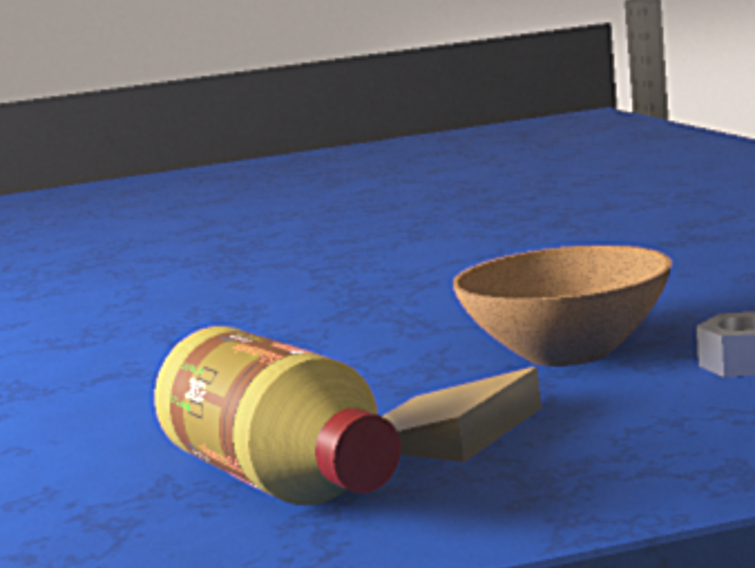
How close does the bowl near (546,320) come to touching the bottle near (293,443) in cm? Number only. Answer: 11
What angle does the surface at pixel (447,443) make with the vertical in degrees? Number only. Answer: 0
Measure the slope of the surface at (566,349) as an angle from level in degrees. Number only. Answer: 44
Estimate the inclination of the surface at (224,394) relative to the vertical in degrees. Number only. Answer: 36
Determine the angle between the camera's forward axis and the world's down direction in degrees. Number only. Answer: 77
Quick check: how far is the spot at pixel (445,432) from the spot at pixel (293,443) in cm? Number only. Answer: 8
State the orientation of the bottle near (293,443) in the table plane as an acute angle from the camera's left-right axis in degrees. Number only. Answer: 57
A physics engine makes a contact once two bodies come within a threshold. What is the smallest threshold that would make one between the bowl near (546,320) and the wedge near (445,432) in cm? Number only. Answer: 3
